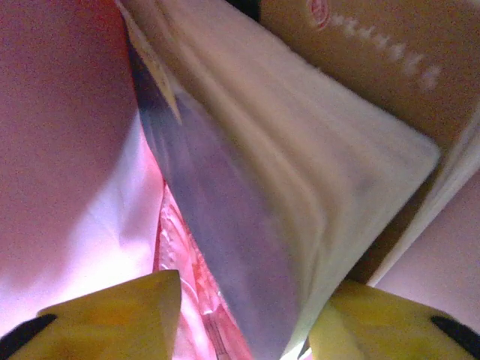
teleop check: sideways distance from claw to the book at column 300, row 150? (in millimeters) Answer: 13 right
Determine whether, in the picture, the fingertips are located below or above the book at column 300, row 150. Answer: below
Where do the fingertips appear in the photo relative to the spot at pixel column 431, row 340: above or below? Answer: above
